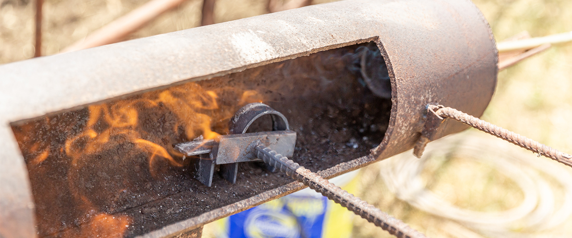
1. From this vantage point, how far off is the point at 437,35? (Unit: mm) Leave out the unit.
583
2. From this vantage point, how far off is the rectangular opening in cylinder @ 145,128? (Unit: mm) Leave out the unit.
606
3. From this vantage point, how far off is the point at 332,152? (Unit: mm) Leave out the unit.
658
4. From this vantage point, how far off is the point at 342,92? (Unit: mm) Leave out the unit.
731
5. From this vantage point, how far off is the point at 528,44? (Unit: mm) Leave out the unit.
767
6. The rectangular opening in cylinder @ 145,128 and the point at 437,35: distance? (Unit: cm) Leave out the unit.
29.1
